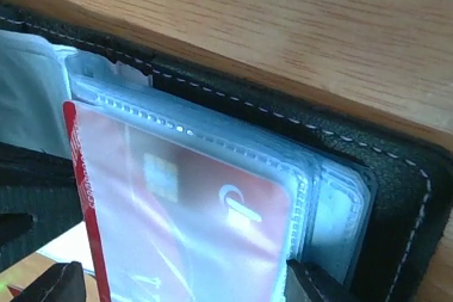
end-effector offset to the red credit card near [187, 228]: 0 centimeters to the right, 1 centimeter up and 1 centimeter forward.
